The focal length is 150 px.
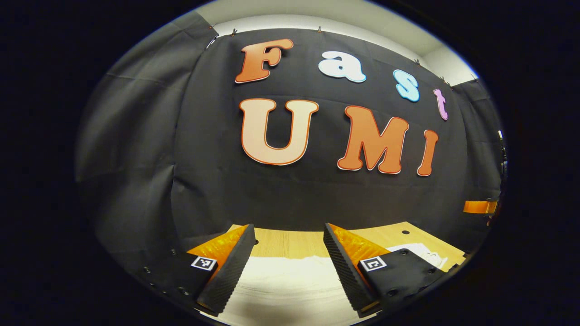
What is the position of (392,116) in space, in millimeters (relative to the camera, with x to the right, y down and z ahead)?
(512, -282, 553)

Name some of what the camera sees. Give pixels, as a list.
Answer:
- pale trousers (290, 285)

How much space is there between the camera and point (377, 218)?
67.6cm

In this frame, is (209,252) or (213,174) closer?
(209,252)

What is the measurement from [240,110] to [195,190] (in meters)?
0.498

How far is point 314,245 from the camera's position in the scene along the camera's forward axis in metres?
0.559

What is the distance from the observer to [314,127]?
0.586m

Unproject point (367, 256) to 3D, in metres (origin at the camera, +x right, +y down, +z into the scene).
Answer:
(0.052, 0.069, 0.068)

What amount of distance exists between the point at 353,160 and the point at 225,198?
2.114ft

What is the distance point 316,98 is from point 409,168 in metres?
0.649

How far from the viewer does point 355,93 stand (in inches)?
21.74

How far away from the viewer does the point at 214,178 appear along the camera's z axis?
62.3 cm

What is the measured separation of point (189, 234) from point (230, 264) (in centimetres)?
88.6

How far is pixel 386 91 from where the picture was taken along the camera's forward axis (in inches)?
20.69

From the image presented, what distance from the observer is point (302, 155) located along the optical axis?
603mm

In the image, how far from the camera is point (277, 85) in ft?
1.811

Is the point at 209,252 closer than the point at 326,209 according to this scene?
Yes
